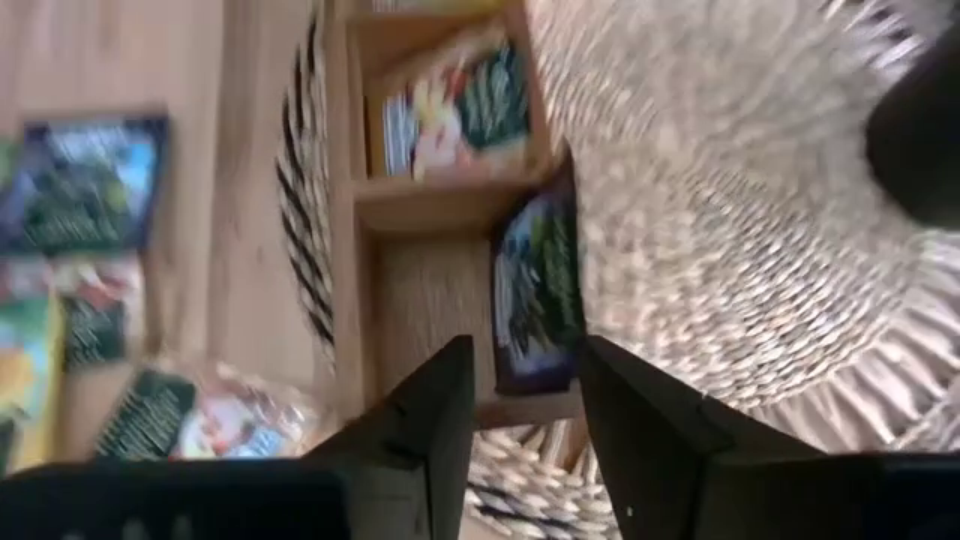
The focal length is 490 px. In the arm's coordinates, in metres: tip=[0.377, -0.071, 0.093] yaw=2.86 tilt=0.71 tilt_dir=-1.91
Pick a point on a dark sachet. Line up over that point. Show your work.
Dark sachet: at (534, 293)
Going straight down, the gripper lands at: (515, 383)
Offset right in the image ≈ 0.006 m
Offset up in the image ≈ 0.028 m
Image right, in the arm's axes = (cos(yaw), sin(yaw)) = (cos(2.86), sin(2.86)) = (-0.961, 0.278)
Image up, in the arm's axes = (-sin(yaw), cos(yaw)) = (-0.278, -0.961)
Move = offset right * image right + offset up * image up = 0.006 * (-0.961, 0.278) + 0.028 * (-0.278, -0.961) = (-0.014, -0.025) m
Goal = tip + move = (0.377, -0.071) + (-0.014, -0.025) = (0.363, -0.096) m
Length of the move = sqrt((-0.014)^2 + (-0.025)^2) = 0.029 m
Lined up before the move (within 0.02 m)? 0.029 >= 0.02, so no
